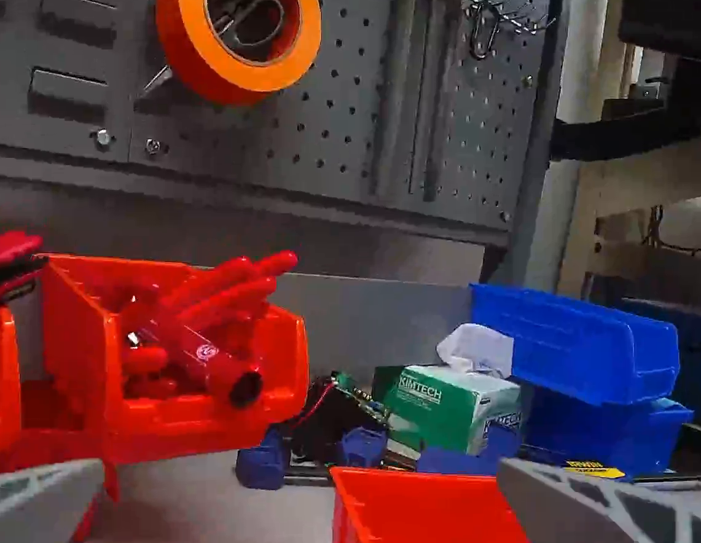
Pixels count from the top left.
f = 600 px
Estimate the camera's range to the spot at (637, 369). 54.6 cm
How far apart are the spot at (399, 430) and the spot at (99, 332) in real space, point to point? 38.8 cm
What's the depth to the spot at (371, 110)? 53.5 cm
